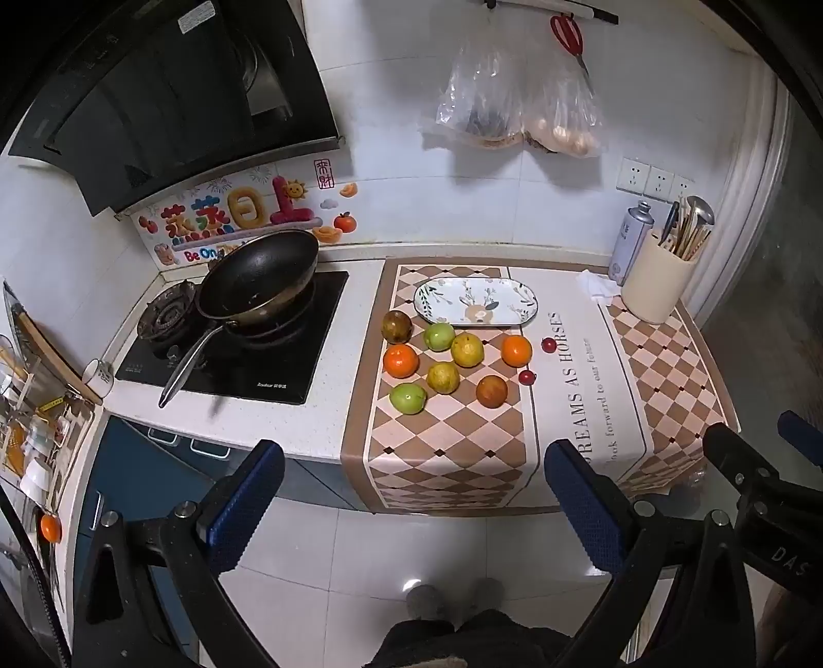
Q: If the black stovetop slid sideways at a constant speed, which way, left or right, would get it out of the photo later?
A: right
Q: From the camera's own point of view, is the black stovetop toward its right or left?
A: left
